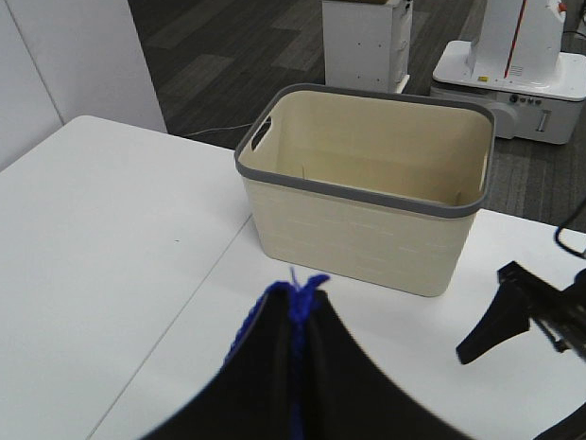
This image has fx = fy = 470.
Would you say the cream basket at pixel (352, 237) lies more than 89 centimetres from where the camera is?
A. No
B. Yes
A.
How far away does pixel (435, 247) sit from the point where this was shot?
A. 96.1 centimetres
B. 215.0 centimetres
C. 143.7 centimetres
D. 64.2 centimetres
D.
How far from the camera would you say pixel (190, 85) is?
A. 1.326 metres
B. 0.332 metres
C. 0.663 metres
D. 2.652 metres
D.
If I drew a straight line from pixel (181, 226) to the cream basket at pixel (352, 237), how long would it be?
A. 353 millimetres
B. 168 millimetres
A.
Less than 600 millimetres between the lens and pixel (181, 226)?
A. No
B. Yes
A.
